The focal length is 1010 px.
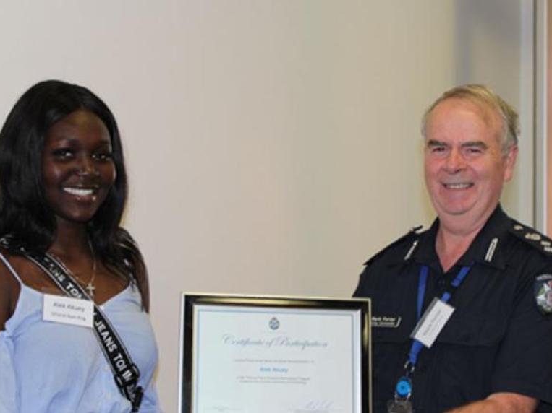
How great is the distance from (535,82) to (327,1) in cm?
178

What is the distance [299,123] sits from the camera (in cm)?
365

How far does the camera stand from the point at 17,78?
2.55m

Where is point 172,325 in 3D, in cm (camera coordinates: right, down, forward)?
(-32, 37, 309)

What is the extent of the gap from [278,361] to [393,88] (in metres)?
1.98

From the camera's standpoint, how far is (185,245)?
10.3 ft

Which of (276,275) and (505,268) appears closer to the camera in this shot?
(505,268)

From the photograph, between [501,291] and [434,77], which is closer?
[501,291]

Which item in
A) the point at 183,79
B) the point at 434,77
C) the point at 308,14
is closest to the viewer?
the point at 183,79

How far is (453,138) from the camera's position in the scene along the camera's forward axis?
2660 millimetres

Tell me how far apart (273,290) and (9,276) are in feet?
5.06

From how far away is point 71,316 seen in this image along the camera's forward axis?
86.6 inches

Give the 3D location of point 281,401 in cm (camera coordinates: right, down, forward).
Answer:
(1, 48, 250)

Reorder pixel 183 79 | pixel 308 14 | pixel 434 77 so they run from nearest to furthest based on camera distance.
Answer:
pixel 183 79 < pixel 308 14 < pixel 434 77

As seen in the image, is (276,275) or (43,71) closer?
(43,71)

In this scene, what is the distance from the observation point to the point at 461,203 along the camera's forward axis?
104 inches

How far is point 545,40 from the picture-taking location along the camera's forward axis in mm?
5102

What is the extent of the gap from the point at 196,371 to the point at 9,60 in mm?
907

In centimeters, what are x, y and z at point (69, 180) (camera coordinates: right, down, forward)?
(-46, -6, 225)

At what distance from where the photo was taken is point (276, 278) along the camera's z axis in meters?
3.56

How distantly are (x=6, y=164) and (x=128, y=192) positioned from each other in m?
0.50

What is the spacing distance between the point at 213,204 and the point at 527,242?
1074 millimetres

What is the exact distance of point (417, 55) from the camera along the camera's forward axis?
4397mm
